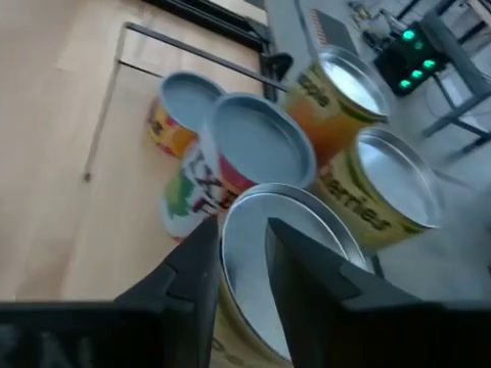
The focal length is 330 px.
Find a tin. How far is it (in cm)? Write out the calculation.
Position in the image: (376, 185)
Edge pixels: (346, 149), (418, 233)
Apparent size = sqrt((418 - 346)**2 + (233 - 149)**2) = 111 px
Real size ~ 5.9 cm
Depth = focal length * real size / apparent size = 330 * 5.9 / 111 = 17.5 cm
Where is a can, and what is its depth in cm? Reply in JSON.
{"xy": [189, 93], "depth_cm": 25.6}
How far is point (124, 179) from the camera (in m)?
0.223
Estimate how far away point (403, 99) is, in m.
3.245
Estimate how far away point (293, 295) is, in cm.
8.1
